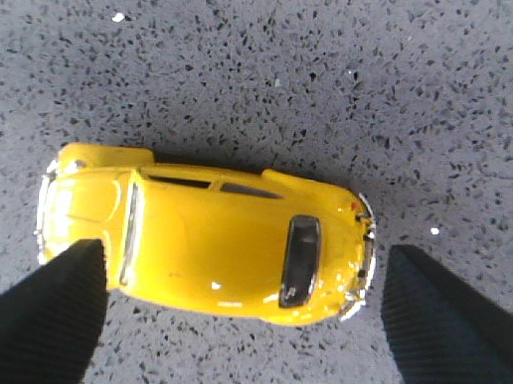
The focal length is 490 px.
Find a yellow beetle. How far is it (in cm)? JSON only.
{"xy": [270, 245], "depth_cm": 13.6}
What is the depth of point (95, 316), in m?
0.110
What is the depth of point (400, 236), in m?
0.167
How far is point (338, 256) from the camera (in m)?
0.141
